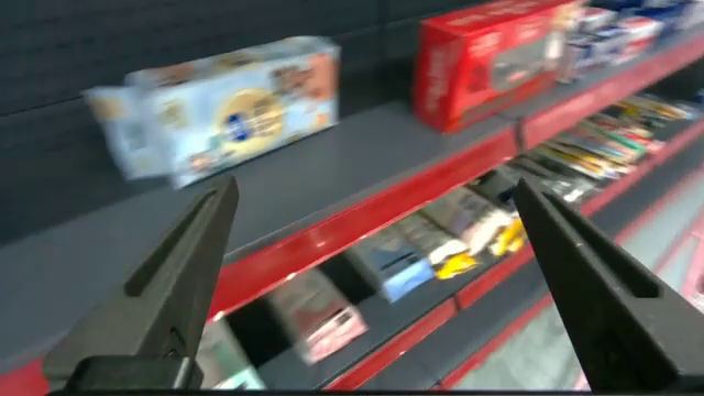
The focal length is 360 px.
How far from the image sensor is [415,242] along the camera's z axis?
822 millimetres

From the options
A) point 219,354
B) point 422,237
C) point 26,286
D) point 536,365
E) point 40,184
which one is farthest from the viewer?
point 536,365

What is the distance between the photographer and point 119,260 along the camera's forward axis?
33.3 cm

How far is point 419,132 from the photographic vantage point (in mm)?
471

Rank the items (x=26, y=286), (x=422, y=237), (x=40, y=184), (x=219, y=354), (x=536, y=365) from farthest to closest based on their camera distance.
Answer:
(x=536, y=365), (x=422, y=237), (x=219, y=354), (x=40, y=184), (x=26, y=286)

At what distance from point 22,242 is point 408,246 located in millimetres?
644

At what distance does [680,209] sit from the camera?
162.2cm

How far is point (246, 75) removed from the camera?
0.38 m

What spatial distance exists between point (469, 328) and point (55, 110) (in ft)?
3.60

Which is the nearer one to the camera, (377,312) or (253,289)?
(253,289)

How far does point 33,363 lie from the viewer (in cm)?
26.5

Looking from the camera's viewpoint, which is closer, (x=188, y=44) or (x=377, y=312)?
(x=188, y=44)

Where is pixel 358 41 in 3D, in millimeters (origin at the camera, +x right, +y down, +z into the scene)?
(12, -290, 639)

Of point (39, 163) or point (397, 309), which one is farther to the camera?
point (397, 309)

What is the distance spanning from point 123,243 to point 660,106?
5.571 ft

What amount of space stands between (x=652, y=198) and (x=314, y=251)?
1.68 m

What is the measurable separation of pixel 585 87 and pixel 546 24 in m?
0.16

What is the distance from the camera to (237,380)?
591 mm

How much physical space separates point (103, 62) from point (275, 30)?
236mm

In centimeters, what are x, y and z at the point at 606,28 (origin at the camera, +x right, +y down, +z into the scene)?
(40.3, -28.1, 57.1)

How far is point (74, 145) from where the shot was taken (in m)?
0.48

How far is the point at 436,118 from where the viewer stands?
0.46m

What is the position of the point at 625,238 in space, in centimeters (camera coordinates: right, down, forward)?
(103.5, 12.2, 136.9)
